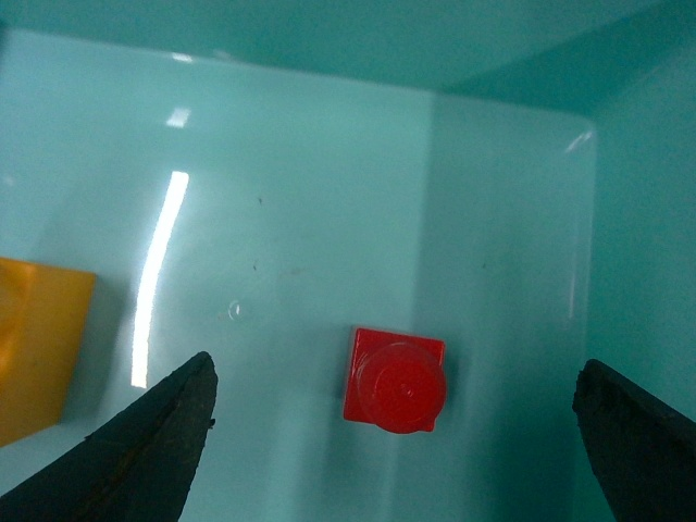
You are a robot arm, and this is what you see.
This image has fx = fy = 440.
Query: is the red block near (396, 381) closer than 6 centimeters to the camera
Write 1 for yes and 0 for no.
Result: 0
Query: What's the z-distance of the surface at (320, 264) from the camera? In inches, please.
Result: 7.5 inches
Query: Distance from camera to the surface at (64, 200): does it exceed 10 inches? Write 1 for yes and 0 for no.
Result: 0
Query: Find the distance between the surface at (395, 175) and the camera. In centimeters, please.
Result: 19.6 centimeters
